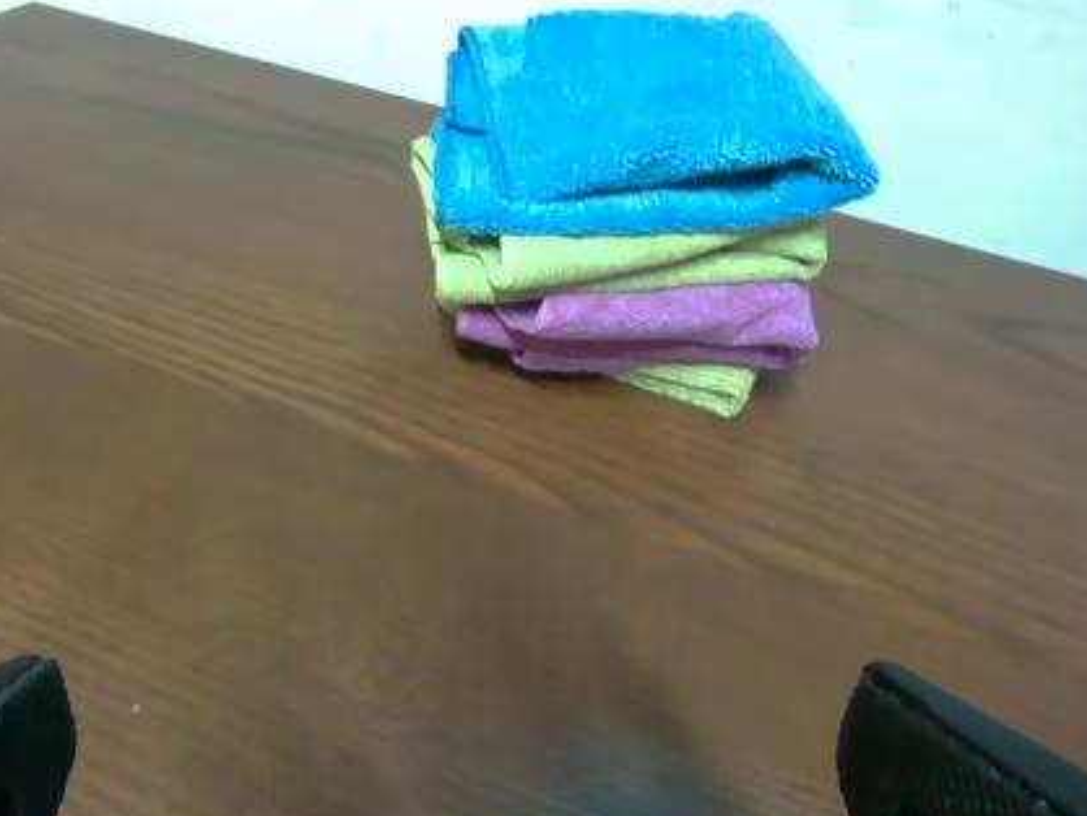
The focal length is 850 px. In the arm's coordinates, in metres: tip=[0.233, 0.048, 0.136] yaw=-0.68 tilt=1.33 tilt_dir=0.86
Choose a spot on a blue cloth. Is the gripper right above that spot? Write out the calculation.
Blue cloth: at (635, 120)
Spot straight below the gripper: below the image
Gap right in the image ≈ 0.075 m
Gap up in the image ≈ 0.268 m
Image right, in the arm's axes = (cos(yaw), sin(yaw)) = (cos(-0.68), sin(-0.68)) = (0.778, -0.629)
Image up, in the arm's axes = (-sin(yaw), cos(yaw)) = (0.629, 0.778)
Move = gap right × image right + gap up × image up = 0.075 × (0.778, -0.629) + 0.268 × (0.629, 0.778) = (0.227, 0.161) m
Goal = tip + move = (0.233, 0.048) + (0.227, 0.161) = (0.460, 0.209) m
Length of the move = √(0.227² + 0.161²) = 0.278 m
Lined up (within 0.02 m)? 0.278 ≥ 0.02, so no
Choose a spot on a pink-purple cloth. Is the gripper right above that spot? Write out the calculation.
Pink-purple cloth: at (739, 323)
Spot straight below the gripper: below the image
Gap right in the image ≈ 0.134 m
Gap up in the image ≈ 0.238 m
Image right, in the arm's axes = (cos(yaw), sin(yaw)) = (cos(-0.68), sin(-0.68)) = (0.778, -0.629)
Image up, in the arm's axes = (-sin(yaw), cos(yaw)) = (0.629, 0.778)
Move = gap right × image right + gap up × image up = 0.134 × (0.778, -0.629) + 0.238 × (0.629, 0.778) = (0.254, 0.101) m
Goal = tip + move = (0.233, 0.048) + (0.254, 0.101) = (0.487, 0.149) m
Length of the move = √(0.254² + 0.101²) = 0.273 m
Lined up (within 0.02 m)? 0.273 ≥ 0.02, so no
